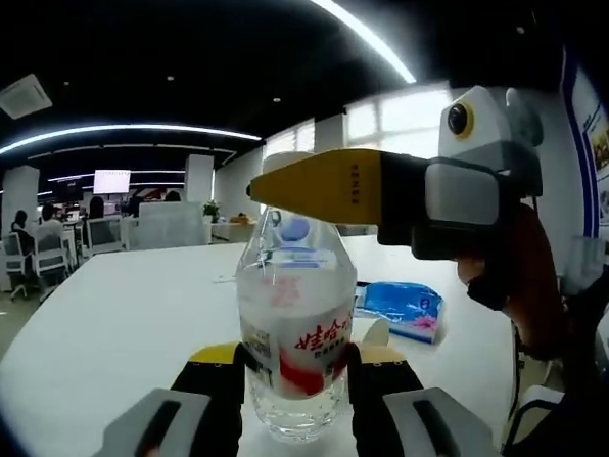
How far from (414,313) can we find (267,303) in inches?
10.34

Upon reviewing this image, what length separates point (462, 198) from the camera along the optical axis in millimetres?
64

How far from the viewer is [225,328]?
0.27 m

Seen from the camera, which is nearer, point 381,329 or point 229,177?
point 381,329

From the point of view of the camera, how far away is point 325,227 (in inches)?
3.79

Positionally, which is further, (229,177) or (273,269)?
(229,177)

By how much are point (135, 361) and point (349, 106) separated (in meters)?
3.46

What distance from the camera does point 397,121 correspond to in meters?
2.29

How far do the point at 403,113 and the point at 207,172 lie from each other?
4843mm

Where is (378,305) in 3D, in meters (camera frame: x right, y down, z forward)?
(0.114, 0.116, 0.304)

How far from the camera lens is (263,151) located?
4604mm

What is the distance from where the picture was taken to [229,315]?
1.033 ft

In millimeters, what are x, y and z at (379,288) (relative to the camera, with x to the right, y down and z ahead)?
(122, 96, 327)

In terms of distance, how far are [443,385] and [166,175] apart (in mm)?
6330

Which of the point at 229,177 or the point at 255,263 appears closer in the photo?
the point at 255,263

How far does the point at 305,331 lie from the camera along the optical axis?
80 mm

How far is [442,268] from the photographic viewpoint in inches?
24.97

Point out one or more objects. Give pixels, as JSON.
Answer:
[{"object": "white table", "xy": [111, 332]}]
